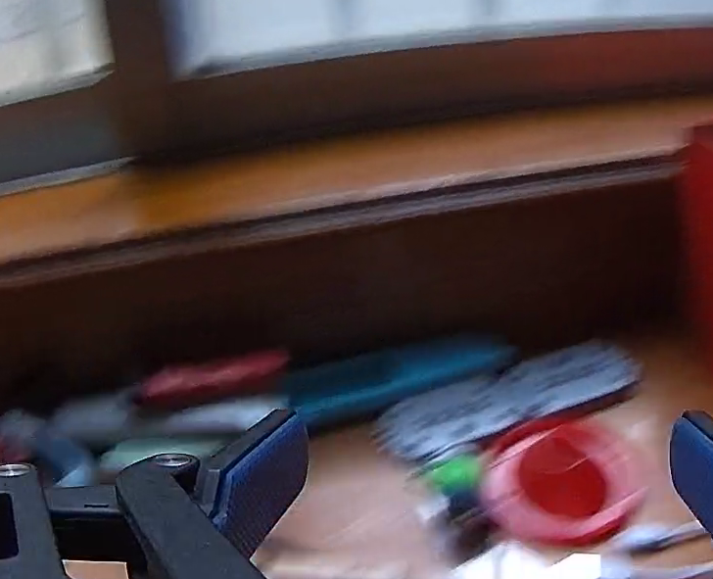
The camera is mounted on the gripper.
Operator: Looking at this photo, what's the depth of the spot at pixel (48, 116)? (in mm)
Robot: 440mm
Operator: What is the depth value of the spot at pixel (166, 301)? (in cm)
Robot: 36.3cm
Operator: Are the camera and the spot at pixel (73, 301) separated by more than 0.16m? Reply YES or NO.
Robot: YES
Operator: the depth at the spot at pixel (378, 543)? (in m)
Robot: 0.303m
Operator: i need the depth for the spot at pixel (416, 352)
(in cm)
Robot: 38.9cm
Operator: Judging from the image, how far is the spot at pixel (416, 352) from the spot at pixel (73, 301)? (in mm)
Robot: 182mm
